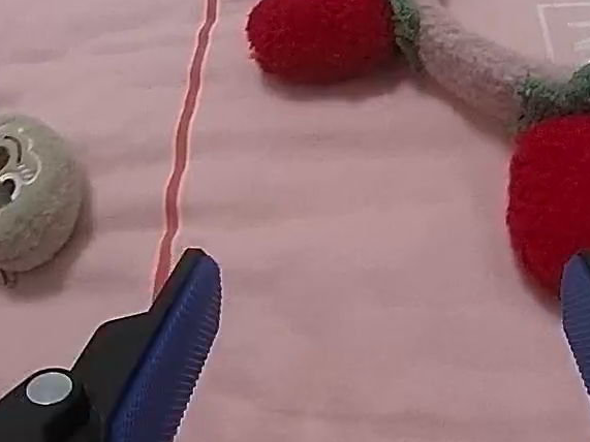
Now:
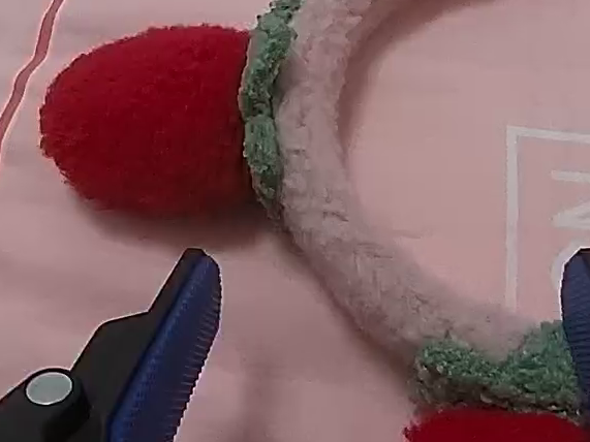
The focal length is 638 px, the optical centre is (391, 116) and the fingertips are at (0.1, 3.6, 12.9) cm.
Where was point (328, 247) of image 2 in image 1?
[454, 47]
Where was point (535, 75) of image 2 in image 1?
out of view
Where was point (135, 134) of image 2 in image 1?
[323, 19]
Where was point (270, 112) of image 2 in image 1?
out of view
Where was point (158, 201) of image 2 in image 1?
[341, 58]
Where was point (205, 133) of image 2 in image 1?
[367, 13]
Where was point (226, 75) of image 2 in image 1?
out of view
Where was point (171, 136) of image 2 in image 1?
[346, 16]
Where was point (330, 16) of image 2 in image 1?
out of view
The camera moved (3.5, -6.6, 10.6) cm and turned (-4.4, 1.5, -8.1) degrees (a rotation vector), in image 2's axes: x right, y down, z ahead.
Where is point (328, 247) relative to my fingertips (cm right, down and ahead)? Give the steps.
In image 1: (454, 47)
Lens distortion: small
With the camera's turn undone = (454, 47) rotated by (4.4, -1.5, 8.1) degrees = (450, 6)
Disparity in y = 6 − 247 = -241 px
Pixels from centre = 6 − 116 = -110 px
Depth = (focal length × move down − pixels from centre × move ahead) / disparity = (638 × (-6.6) − (-110) × 10.6) / (-241) = (-4210.8 − (-1166)) / (-241) = -3044.8 / (-241) = 12.6 cm
Right of the camera = (x − centre x) × depth / focal length = (328 − 391) × 12.6 / 638 = -1.2 cm
Down from the camera = (y − centre y) × depth / focal length = (247 − 116) × 12.6 / 638 = 2.6 cm
Offset = (right, down, depth) − fingertips = (-1.2, 2.6, 12.6) − (0.1, 3.6, 12.9) = (-1.3, -1.0, -0.3) cm
Between the fingers? maybe
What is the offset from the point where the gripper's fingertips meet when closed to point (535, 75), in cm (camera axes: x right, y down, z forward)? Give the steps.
In image 1: out of view, so can't triangulate
Depth ≈ 18.4 cm
Right of the camera = (x − centre x) × depth / focal length = (535 − 391) × 18.4 / 638 = 4.2 cm
Down from the camera = (y − centre y) × depth / focal length = (75 − 116) × 18.4 / 638 = -1.2 cm
Offset = (right, down, depth) − fingertips = (4.2, -1.2, 18.4) − (0.1, 3.6, 12.9) = (4.1, -4.8, 5.5) cm
Between the fingers? no
